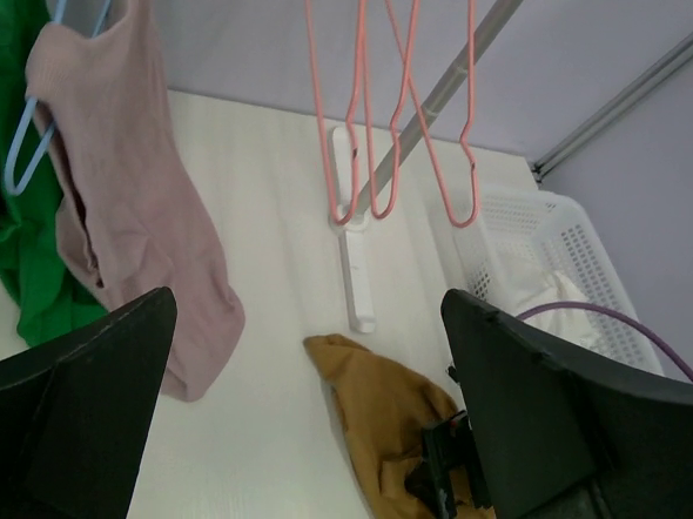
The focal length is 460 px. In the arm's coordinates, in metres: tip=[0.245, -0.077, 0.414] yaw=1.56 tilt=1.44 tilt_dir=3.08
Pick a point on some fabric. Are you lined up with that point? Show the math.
Fabric: at (5, 230)
Spot straight below the gripper: (169, 456)
Error right in the picture ≈ -0.166 m
Error up in the picture ≈ 0.128 m
Picture right, in the arm's axes = (cos(yaw), sin(yaw)) = (cos(1.56), sin(1.56)) = (0.011, 1.000)
Picture up, in the arm's axes = (-sin(yaw), cos(yaw)) = (-1.000, 0.011)
Move = error right × picture right + error up × picture up = -0.166 × (0.011, 1.000) + 0.128 × (-1.000, 0.011) = (-0.130, -0.165) m
Target = tip + move = (0.245, -0.077) + (-0.130, -0.165) = (0.115, -0.242) m
Distance to move = √((-0.130)² + (-0.165)²) = 0.210 m
Lined up (within 0.02 m)? 0.210 ≥ 0.02, so no
